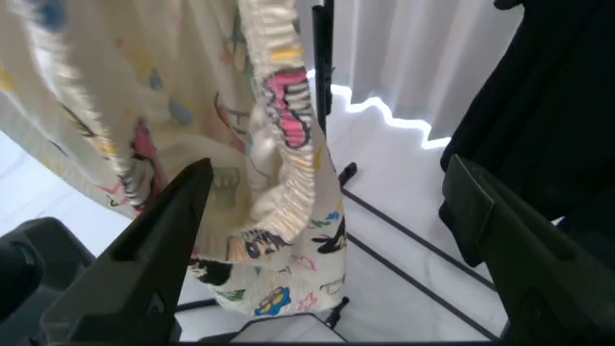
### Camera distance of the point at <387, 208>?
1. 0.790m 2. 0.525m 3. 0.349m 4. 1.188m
4

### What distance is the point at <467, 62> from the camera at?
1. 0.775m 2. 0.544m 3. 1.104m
3

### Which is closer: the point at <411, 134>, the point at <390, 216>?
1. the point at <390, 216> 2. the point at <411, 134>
1

